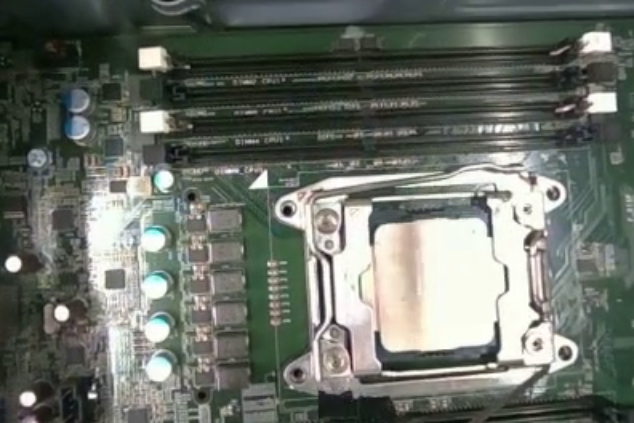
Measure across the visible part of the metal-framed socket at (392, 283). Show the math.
Actual size ~ 8.2 cm
Edges: (307, 289), (542, 275)
Size in pixels = sqrt((542 - 307)**2 + (289 - 275)**2) = 235 px
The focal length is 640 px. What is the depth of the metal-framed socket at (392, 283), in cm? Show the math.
Depth = focal length * actual size / size in pixels = 640 * 8.2 / 235 = 22.3 cm
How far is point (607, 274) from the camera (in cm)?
23.0
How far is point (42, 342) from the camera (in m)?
0.211
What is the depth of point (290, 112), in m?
0.222
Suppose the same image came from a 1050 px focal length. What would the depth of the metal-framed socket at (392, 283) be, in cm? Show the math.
Depth = focal length * actual size / size in pixels = 1050 * 8.2 / 235 = 36.6 cm
